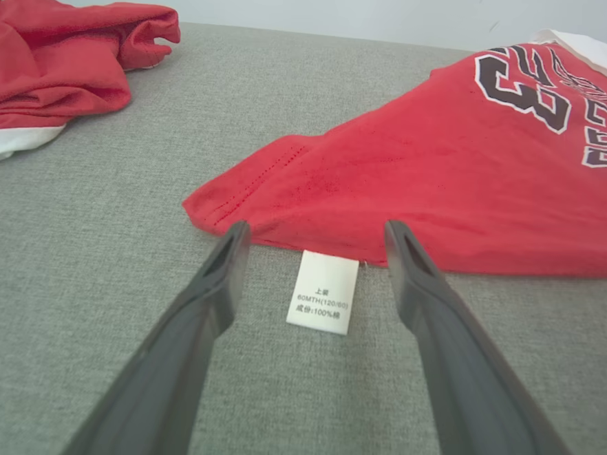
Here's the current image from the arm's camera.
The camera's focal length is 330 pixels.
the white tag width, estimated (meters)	0.026
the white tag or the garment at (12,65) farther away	garment
